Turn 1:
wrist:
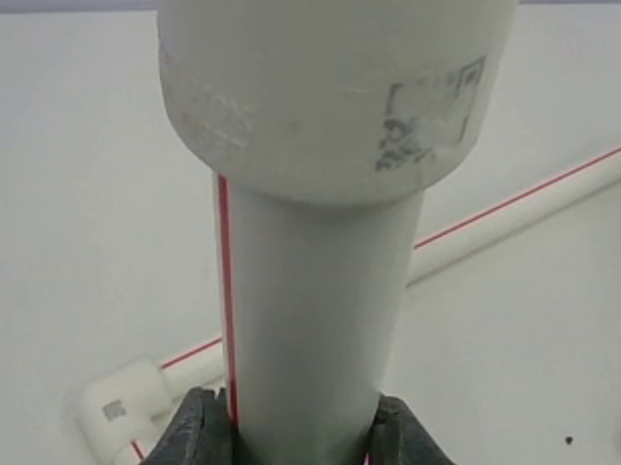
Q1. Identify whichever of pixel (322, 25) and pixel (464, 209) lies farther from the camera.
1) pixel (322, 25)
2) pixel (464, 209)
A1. 2

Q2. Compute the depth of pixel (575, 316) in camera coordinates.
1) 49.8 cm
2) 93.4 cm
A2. 1

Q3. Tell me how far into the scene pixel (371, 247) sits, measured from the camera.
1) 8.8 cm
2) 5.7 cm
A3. 1

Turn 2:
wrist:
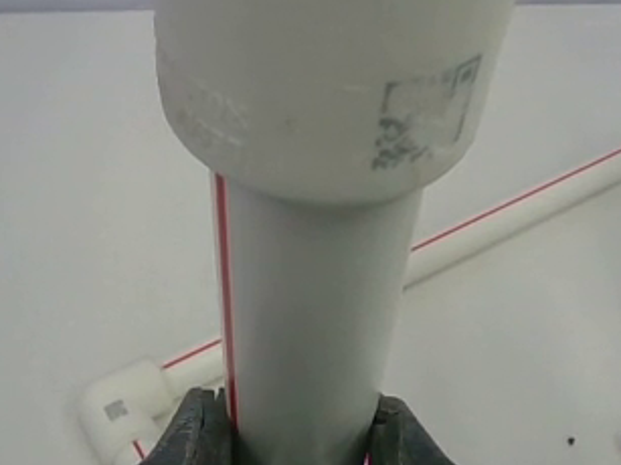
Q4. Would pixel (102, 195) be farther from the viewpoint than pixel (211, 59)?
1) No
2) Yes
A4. 2

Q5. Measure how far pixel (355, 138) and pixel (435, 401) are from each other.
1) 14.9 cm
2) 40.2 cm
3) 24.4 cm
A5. 2

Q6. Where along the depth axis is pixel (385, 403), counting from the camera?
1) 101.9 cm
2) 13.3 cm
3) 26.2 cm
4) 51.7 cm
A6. 2

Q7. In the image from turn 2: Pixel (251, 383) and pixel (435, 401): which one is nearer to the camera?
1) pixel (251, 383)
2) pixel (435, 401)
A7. 1

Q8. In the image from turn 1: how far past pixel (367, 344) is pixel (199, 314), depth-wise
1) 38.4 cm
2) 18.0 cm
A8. 1

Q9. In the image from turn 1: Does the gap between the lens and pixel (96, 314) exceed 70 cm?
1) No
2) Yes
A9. 1

